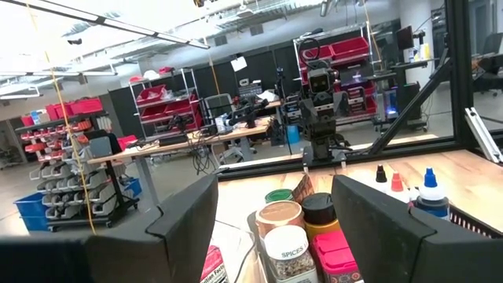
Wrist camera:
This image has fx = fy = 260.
To get the tool pointing straight at the small bottle at x=432, y=203, which way do I go and by how much? In centimeters, please. Round it. 22 centimeters right / 13 centimeters down
Is the red cap at x=397, y=185 sitting left or right of the fingertips? Right
How far forward is the red cap at x=397, y=185, measured from the fingertips along where the gripper points? In centimeters, please. Round it. About 20 centimeters
how far in front of the tool tip is the small bottle at x=432, y=203, along the approach
In centimeters, please. Round it. About 18 centimeters
